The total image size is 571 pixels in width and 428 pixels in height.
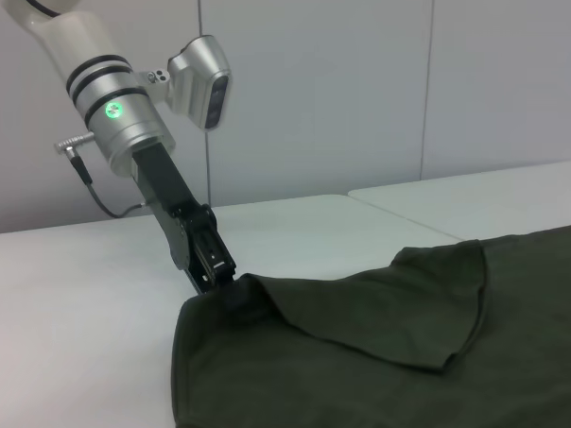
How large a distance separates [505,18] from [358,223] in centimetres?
52.8

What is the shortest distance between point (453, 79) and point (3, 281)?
0.79 m

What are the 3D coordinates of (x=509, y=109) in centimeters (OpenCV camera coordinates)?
(42.1, -19.8, 108.5)

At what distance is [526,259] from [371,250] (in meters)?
0.17

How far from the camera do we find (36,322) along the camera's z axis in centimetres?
47.8

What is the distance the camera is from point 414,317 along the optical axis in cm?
47.2

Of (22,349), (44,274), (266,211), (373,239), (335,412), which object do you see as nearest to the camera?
(335,412)

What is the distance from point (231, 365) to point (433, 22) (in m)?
0.77

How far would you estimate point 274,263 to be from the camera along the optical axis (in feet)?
2.01

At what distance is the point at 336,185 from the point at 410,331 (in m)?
0.55

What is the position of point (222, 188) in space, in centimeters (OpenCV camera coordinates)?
(-9.9, -4.0, 90.4)

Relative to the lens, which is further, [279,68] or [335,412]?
[279,68]

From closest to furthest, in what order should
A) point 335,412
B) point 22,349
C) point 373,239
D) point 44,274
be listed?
1. point 335,412
2. point 22,349
3. point 44,274
4. point 373,239

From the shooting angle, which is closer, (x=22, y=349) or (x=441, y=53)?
(x=22, y=349)

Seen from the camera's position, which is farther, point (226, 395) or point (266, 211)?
point (266, 211)

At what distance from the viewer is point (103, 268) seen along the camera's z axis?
598mm

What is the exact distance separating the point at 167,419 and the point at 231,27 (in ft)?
2.08

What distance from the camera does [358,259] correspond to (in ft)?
2.06

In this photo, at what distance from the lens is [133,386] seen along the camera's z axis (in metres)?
0.38

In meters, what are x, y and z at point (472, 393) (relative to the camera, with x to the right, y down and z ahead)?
(0.120, 0.116, 0.370)

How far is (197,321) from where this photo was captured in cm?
44.4

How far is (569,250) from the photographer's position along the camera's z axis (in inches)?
25.45

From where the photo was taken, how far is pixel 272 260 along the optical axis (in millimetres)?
624
